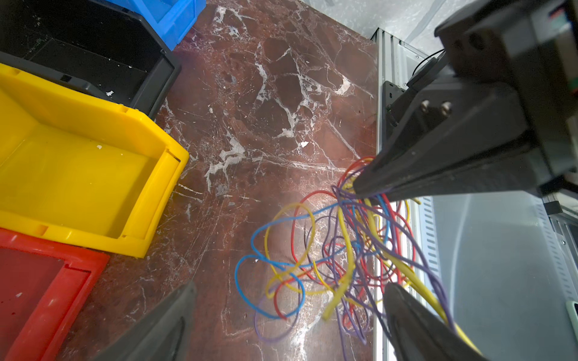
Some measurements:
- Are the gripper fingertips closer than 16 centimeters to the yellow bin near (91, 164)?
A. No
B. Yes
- A
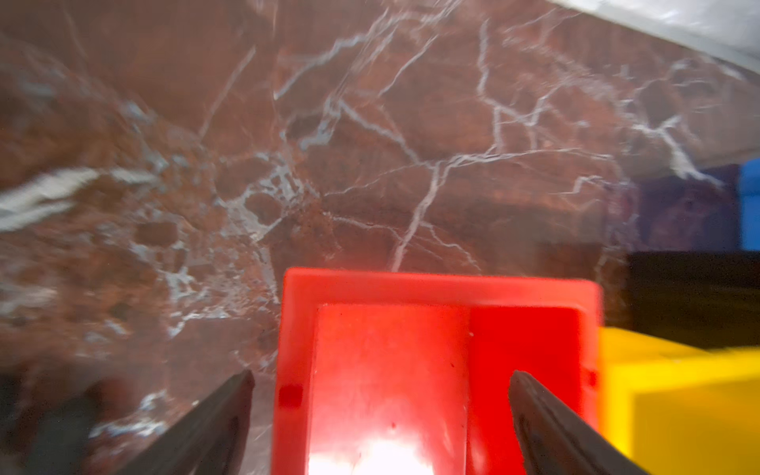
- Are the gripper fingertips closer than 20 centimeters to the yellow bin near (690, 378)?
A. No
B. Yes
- B
